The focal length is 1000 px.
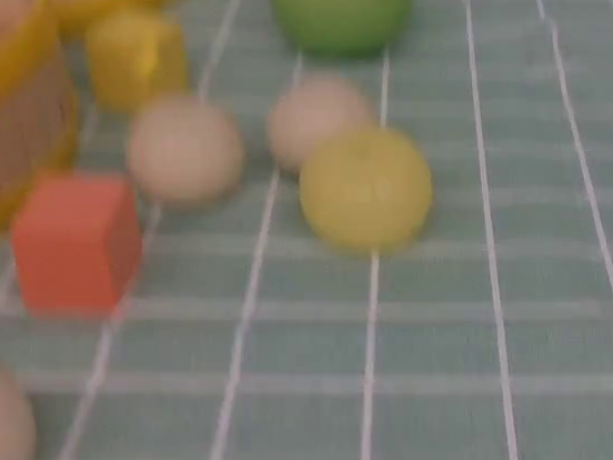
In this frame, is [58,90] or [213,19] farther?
[213,19]

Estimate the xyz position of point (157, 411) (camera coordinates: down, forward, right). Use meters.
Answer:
(0.063, 0.355, -0.051)

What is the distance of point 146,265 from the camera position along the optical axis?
42.3cm

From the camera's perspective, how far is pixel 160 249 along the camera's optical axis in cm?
43.1

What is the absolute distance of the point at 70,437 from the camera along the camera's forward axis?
13.71 inches

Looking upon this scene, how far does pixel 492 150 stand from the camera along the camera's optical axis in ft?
1.58

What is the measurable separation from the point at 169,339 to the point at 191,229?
0.07m

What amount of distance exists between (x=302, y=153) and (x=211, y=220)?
0.05m

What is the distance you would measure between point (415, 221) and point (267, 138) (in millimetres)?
91

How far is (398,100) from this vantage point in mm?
525

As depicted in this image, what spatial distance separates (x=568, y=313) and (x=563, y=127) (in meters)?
0.14

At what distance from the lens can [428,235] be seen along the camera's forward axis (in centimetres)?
42.7

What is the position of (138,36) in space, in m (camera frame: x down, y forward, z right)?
(-0.097, 0.510, -0.083)

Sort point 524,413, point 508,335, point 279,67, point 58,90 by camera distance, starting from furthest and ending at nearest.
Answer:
point 279,67
point 58,90
point 508,335
point 524,413

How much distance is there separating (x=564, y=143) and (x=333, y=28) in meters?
0.14

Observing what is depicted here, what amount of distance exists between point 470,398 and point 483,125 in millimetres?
193

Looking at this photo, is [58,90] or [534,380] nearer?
[534,380]

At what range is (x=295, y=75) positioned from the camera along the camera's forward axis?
0.55 meters

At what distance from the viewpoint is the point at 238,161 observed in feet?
1.49

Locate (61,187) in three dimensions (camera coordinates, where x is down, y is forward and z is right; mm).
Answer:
(-17, 403, -95)

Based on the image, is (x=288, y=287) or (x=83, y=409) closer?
(x=83, y=409)

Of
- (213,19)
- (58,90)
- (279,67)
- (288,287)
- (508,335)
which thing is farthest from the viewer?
(213,19)

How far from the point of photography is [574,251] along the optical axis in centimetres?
41.2
